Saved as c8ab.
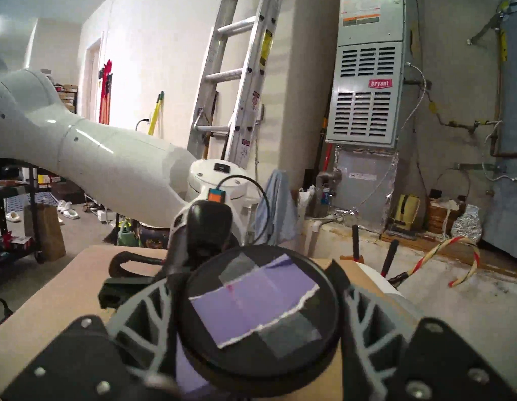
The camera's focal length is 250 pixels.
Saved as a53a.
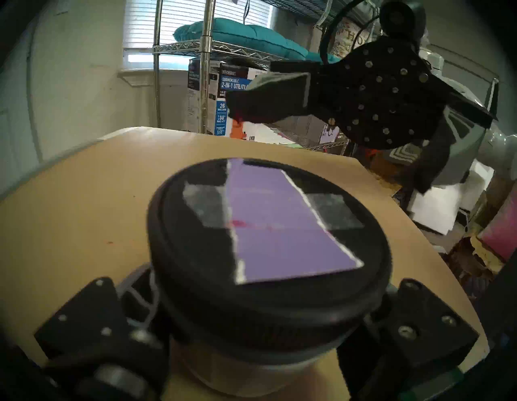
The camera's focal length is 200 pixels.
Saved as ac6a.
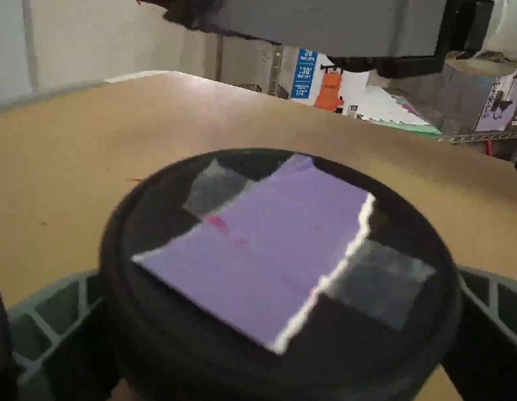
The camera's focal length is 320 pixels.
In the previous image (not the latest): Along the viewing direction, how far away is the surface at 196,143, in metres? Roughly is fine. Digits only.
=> 0.3
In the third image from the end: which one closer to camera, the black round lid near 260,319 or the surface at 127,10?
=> black round lid near 260,319
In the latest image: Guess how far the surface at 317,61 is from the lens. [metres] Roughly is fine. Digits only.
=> 0.7
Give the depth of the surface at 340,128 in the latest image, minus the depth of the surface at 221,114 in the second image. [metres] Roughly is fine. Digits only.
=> -0.3
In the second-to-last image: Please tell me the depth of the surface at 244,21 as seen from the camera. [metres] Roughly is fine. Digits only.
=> 1.0
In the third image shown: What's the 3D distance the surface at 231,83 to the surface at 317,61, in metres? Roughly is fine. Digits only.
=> 0.4
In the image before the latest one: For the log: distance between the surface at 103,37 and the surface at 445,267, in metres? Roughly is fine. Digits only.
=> 1.1
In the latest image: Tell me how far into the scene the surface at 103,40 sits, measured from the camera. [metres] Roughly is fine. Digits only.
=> 0.9
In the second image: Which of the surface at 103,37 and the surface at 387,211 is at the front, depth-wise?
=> surface at 387,211
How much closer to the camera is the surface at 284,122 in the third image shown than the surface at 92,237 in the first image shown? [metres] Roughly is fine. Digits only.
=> 2.0
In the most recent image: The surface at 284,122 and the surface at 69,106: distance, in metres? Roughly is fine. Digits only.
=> 0.2
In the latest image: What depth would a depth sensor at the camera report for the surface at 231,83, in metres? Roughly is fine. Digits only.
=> 1.0
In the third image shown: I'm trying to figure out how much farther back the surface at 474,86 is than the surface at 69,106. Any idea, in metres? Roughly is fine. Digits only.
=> 0.6
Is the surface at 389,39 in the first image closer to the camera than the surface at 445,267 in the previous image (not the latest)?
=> No.
